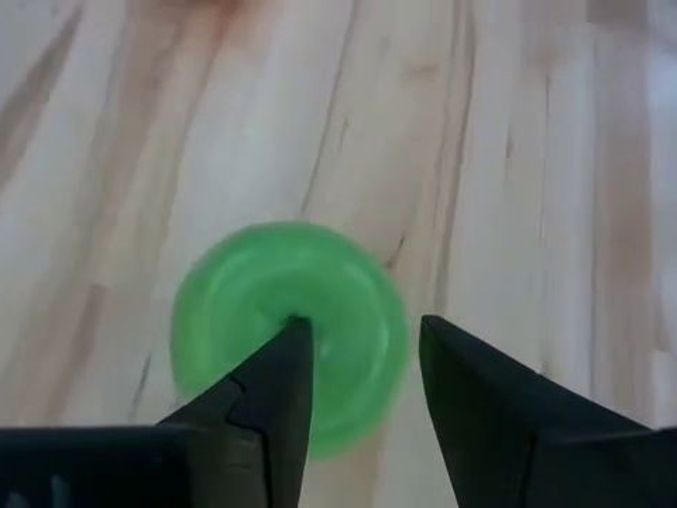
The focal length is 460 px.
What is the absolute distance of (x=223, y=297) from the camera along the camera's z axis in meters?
0.13

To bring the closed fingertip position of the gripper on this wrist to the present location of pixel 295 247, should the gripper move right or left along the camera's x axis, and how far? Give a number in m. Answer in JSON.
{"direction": "left", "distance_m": 0.020}

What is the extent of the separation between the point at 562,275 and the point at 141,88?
0.22 metres

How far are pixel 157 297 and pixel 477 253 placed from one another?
0.15 m

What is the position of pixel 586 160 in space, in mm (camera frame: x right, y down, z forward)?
(135, -51, 252)

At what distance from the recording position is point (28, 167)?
7.54 inches

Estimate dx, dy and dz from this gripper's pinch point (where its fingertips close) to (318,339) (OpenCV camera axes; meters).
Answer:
(-0.013, 0.004, 0.022)

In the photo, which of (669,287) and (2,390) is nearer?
(2,390)

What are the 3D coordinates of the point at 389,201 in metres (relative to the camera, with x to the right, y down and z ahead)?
(0.025, -0.025, 0.222)

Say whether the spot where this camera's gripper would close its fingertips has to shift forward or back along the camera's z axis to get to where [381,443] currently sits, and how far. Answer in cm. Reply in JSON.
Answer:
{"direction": "forward", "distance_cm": 8.1}

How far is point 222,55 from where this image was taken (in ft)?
0.74

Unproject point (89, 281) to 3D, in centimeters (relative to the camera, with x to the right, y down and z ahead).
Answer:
(-10.3, 1.1, 18.4)

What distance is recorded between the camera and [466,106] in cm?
24.6

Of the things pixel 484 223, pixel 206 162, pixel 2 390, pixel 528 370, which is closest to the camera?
pixel 528 370

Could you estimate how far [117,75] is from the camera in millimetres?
211

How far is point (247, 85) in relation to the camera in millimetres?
224

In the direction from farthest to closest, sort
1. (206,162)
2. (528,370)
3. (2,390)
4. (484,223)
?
(484,223) → (206,162) → (2,390) → (528,370)

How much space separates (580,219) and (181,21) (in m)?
0.23

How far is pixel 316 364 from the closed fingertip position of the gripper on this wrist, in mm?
27

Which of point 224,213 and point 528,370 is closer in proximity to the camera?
point 528,370

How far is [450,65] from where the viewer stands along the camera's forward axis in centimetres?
25.2

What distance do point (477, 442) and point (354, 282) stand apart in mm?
70

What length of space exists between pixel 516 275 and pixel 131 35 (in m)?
0.22

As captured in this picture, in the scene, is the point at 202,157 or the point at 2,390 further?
the point at 202,157

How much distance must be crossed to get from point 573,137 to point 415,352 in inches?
6.02

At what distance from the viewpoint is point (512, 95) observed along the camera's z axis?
0.26 metres

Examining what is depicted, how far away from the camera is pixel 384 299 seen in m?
0.14
